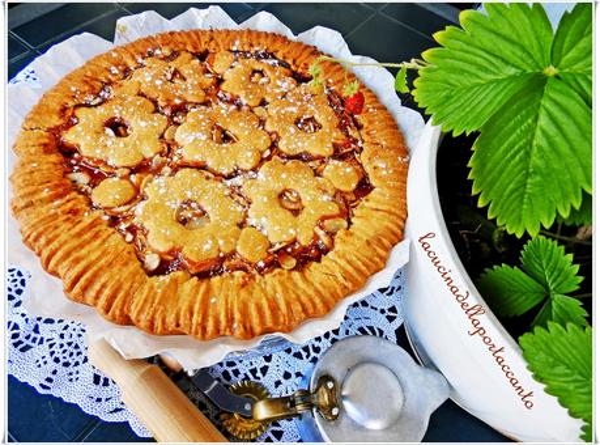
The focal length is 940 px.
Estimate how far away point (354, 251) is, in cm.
63.1
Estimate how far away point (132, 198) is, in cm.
64.9
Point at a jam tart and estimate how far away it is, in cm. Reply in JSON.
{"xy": [211, 183], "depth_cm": 65.5}
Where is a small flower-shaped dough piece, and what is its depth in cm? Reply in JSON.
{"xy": [192, 234], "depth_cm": 62.7}
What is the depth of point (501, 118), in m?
0.471
